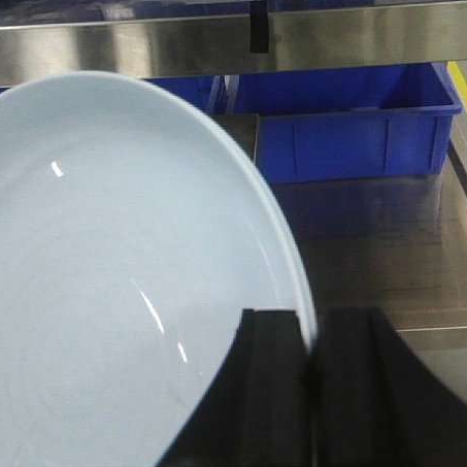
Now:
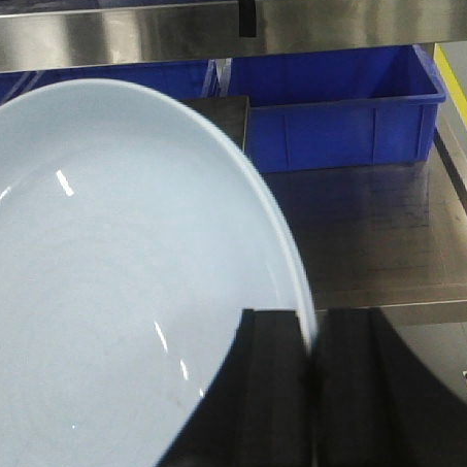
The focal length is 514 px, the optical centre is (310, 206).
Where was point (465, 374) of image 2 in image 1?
out of view
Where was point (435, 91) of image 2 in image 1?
[450, 102]
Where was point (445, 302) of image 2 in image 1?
[461, 327]
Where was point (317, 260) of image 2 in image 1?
[326, 278]
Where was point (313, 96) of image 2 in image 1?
[324, 105]
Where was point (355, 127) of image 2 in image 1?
[366, 138]
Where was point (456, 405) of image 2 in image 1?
on the gripper
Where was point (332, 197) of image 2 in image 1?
[342, 211]
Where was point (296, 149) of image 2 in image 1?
[305, 161]
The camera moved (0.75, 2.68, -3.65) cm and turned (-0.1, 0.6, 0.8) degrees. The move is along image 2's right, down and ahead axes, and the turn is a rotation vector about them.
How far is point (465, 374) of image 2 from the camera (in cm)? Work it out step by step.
Match in image 1: out of view, so can't triangulate
Depth ≈ 114.8 cm
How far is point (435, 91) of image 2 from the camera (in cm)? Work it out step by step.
Match in image 1: (450, 102)
Lens distortion: small
Corrected for the turn = (450, 102) rotated by (0.1, -0.6, -0.8) degrees = (443, 99)
Disparity in x = 443 - 435 = 8 px, too small to triangulate
Depth ≈ 109.7 cm
